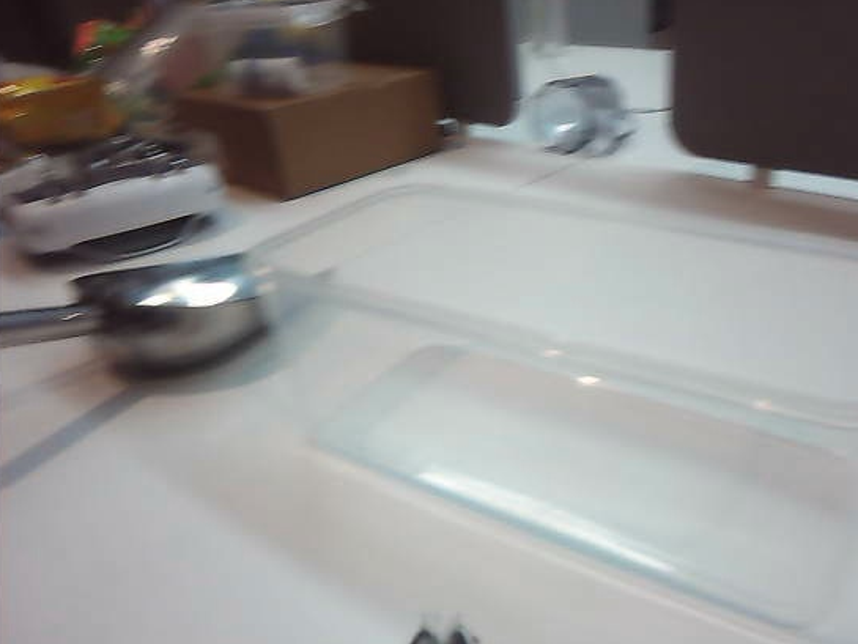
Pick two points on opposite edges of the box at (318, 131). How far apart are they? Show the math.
Real size ~ 24.7 cm
Opposite edges: (222, 148), (439, 110)
Apparent size = sqrt((439 - 222)**2 + (148 - 110)**2) = 220 px
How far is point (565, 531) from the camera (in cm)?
31.6
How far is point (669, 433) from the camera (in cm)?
37.1
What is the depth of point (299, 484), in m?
0.35
